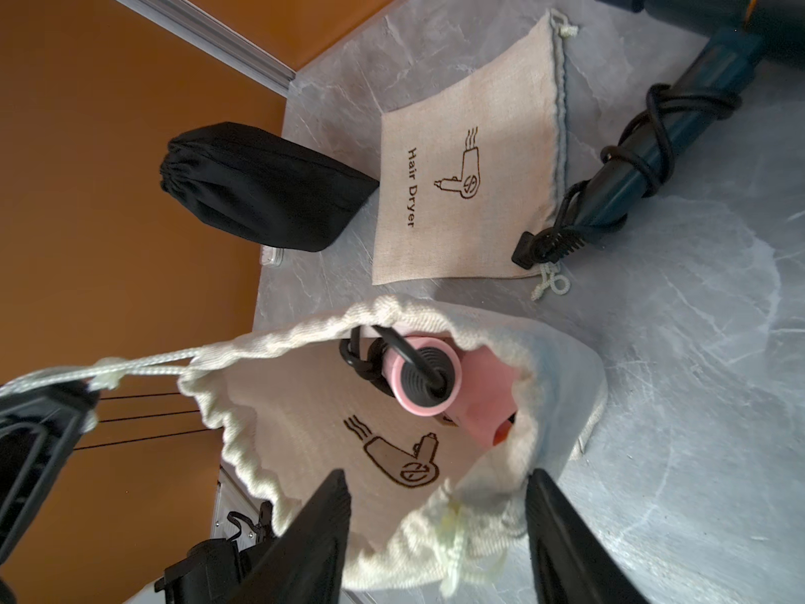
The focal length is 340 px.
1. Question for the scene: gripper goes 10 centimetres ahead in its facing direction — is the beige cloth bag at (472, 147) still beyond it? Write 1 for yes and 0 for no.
1
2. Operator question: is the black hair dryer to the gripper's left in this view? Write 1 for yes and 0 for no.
0
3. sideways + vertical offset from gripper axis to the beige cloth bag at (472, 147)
3.4 centimetres right, 5.8 centimetres up.
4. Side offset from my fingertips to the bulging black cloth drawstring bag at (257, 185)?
20.3 centimetres left.
